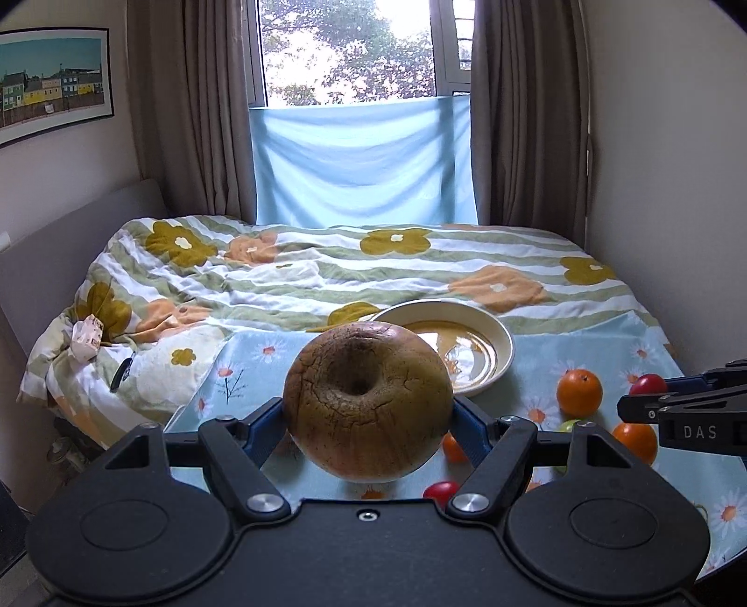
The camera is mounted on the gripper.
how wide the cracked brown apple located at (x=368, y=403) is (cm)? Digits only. 6.4
